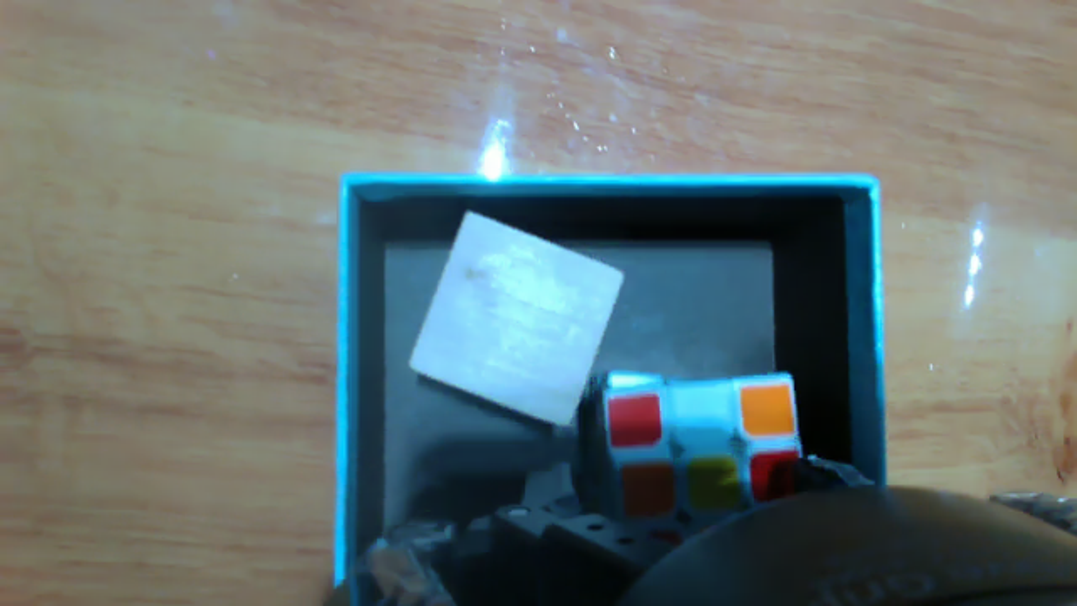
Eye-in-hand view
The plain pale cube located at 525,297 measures 4.7 cm across.
